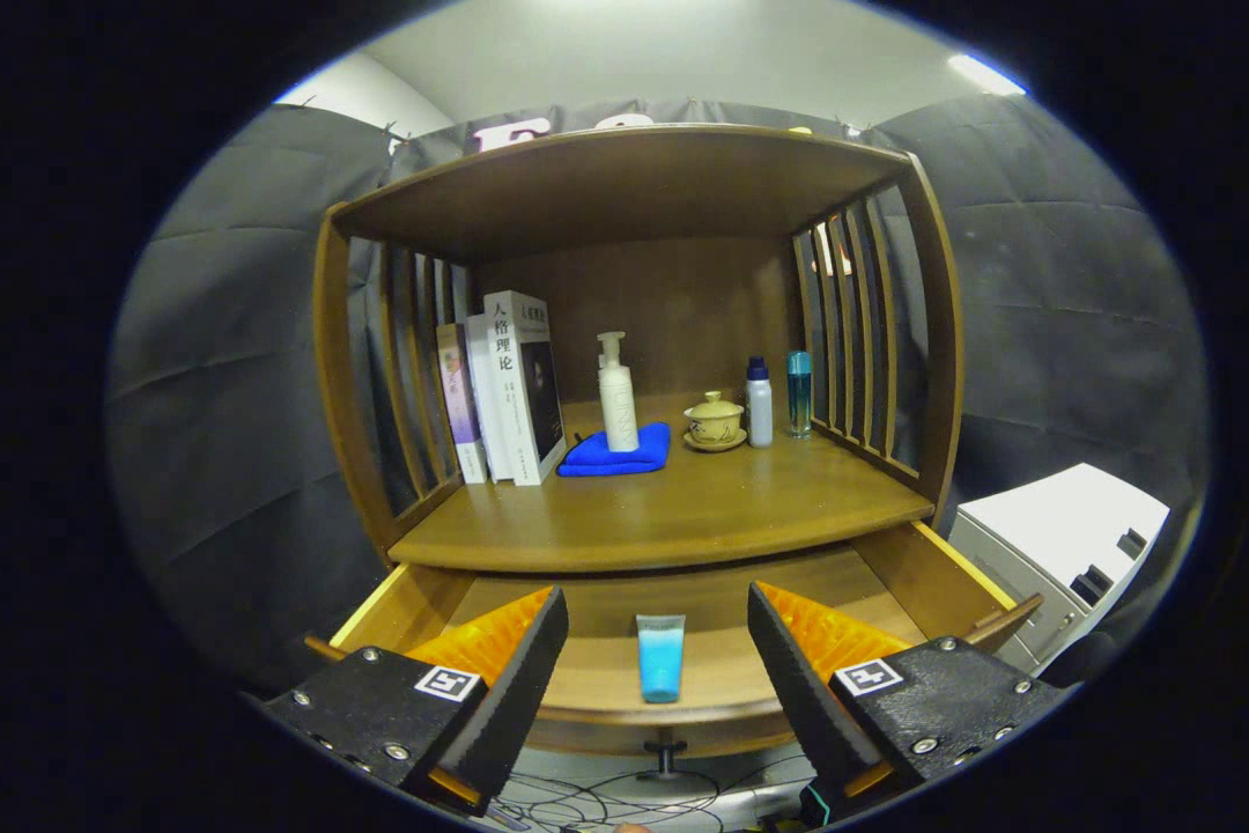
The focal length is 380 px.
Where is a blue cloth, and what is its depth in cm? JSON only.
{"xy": [591, 461], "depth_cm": 47.6}
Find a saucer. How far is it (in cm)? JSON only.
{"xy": [704, 447], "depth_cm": 50.6}
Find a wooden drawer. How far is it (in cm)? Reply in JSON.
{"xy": [889, 576], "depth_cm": 30.7}
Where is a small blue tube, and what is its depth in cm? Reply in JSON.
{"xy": [658, 628], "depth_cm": 30.7}
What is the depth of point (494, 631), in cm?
10.4
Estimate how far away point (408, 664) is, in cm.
6.6
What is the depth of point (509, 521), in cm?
35.8
